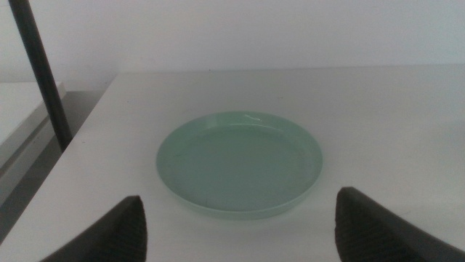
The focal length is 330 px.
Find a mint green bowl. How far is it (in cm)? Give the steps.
Position in the image: (240, 159)
Endpoints: (157, 165), (321, 165)
Size in the image = 321 − 157 = 164 px
Actual size ≈ 18.3 cm
Distance = focal length × actual size / size in the image = 330 × 18.3 / 164 = 36.8 cm
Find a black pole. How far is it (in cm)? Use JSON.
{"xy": [51, 101], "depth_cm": 41.0}
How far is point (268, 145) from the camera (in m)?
0.415
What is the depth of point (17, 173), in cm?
46.2
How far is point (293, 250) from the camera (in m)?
0.279
